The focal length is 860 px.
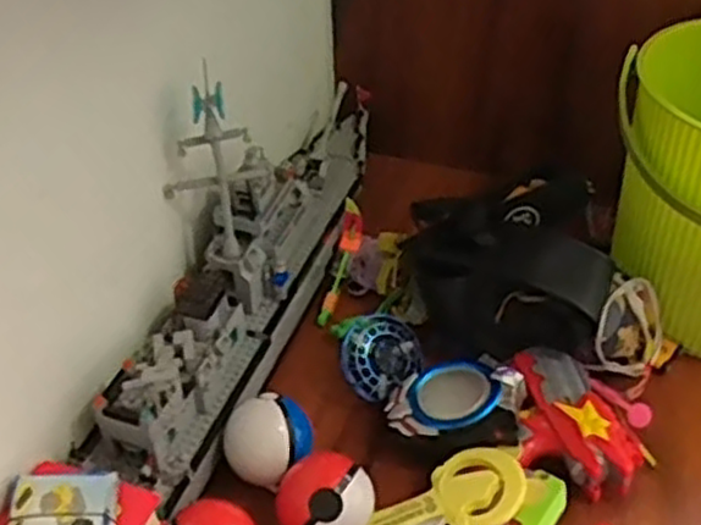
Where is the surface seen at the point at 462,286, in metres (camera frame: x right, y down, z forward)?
(0.106, 0.023, 0.814)

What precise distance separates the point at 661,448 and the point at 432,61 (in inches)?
20.28

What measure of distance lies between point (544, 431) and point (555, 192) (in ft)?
1.110

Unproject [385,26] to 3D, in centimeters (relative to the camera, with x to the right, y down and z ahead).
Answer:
(4.1, -27.9, 100.1)

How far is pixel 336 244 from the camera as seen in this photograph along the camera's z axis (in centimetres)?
92.1

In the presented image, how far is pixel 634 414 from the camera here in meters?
0.758

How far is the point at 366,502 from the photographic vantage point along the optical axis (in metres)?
0.671

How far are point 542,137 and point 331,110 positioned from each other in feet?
0.852

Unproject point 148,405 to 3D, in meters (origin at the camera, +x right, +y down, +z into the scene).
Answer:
(-0.153, 0.108, 0.654)

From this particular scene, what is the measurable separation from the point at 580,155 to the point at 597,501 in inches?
17.89

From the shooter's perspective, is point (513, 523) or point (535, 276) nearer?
point (513, 523)

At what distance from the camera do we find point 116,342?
72.9 cm

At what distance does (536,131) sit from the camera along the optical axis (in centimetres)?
102.5

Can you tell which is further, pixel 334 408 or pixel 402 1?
pixel 402 1

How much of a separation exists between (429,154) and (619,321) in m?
0.372

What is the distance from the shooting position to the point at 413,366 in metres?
0.798

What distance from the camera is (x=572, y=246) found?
2.575ft

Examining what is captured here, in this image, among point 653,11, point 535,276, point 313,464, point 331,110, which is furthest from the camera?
point 331,110

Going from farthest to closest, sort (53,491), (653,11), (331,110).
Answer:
(331,110)
(653,11)
(53,491)

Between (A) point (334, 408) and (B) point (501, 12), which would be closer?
(A) point (334, 408)

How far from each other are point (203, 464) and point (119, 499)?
0.104 meters

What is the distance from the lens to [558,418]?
0.726 meters

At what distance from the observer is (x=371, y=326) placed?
80.1cm
